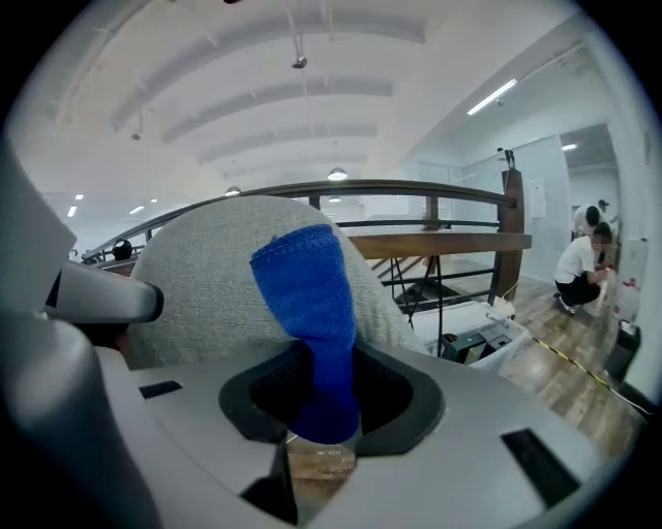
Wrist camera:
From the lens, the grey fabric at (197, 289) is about 13 centimeters away.
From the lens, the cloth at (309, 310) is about 9 centimeters away.
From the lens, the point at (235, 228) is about 14 centimeters away.
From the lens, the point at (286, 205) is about 14 centimeters away.
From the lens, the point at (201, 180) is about 391 centimeters away.
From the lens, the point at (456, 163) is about 289 centimeters away.
